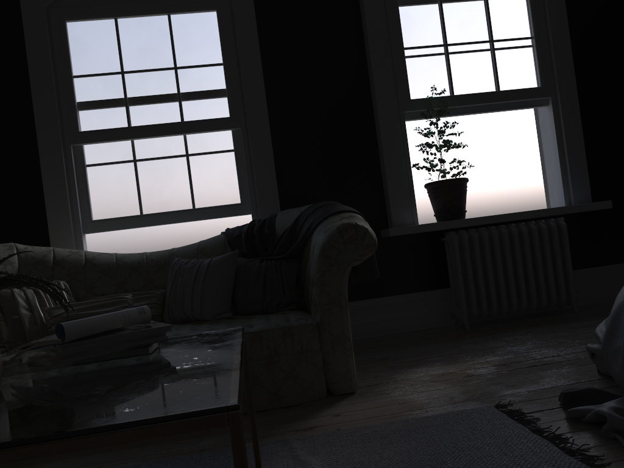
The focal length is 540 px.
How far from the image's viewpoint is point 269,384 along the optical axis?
9.56ft

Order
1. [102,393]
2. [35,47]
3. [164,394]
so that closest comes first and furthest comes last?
[164,394] < [102,393] < [35,47]

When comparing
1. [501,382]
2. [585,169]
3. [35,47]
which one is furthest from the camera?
[585,169]

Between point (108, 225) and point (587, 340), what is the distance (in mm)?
3650

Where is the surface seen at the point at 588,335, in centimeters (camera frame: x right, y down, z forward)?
(188, 62, 367)

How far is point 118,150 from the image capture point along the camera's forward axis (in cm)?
446

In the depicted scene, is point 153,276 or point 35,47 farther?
point 35,47

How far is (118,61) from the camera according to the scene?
4419 millimetres

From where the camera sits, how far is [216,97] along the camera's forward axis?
14.8 feet

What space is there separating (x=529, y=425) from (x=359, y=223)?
134cm

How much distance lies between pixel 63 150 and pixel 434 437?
11.9ft

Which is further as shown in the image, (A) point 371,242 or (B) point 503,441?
(A) point 371,242

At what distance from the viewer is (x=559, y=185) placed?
16.0ft

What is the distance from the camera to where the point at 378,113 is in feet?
15.1

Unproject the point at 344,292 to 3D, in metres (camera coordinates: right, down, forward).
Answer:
(0.18, 0.26, 2.99)

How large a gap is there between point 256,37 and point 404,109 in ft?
4.57

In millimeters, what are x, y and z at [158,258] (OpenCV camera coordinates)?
(-1109, 96, 3911)

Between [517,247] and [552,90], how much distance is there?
59.7 inches

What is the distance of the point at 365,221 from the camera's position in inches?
127

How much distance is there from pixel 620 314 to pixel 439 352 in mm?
1487

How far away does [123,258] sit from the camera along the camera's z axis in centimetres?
390

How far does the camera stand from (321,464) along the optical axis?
6.70ft

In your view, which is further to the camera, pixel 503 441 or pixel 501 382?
pixel 501 382
